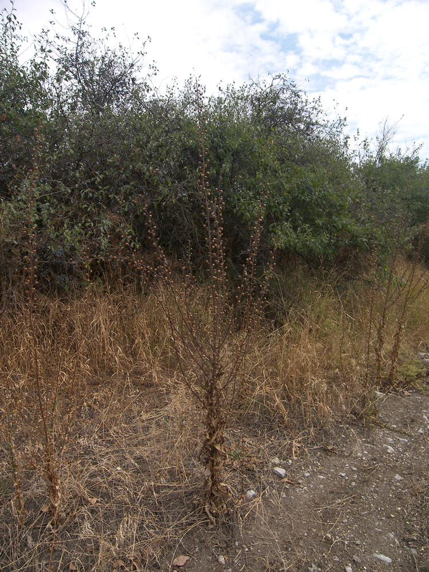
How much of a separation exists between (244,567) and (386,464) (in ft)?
4.19

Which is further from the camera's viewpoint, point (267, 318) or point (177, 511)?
point (267, 318)

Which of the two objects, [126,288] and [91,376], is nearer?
[91,376]

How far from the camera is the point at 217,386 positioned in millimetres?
2338

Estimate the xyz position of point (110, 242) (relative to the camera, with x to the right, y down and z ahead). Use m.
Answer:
(-1.11, -0.46, 4.26)

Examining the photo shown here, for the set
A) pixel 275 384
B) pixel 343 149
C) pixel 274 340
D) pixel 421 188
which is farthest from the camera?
pixel 421 188

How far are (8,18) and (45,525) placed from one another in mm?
4821

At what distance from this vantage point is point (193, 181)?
4.51m

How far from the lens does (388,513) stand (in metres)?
2.25

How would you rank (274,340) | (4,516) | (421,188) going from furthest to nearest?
(421,188) > (274,340) > (4,516)

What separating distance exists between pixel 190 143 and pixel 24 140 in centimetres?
169

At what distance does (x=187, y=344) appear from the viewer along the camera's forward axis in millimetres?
2682

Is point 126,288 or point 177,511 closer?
point 177,511

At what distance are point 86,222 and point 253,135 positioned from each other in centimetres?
229

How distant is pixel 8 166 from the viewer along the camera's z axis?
4.13 metres

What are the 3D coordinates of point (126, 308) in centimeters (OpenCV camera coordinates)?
(-91, 23, 418)

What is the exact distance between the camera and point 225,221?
5.03 m

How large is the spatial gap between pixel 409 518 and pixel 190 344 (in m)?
1.59

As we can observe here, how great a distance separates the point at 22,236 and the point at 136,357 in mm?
1546

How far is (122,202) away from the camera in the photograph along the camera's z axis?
13.8ft

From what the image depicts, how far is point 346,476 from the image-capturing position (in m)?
2.56

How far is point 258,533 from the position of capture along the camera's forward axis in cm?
209

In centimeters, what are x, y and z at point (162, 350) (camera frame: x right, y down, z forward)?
(-50, 61, 381)
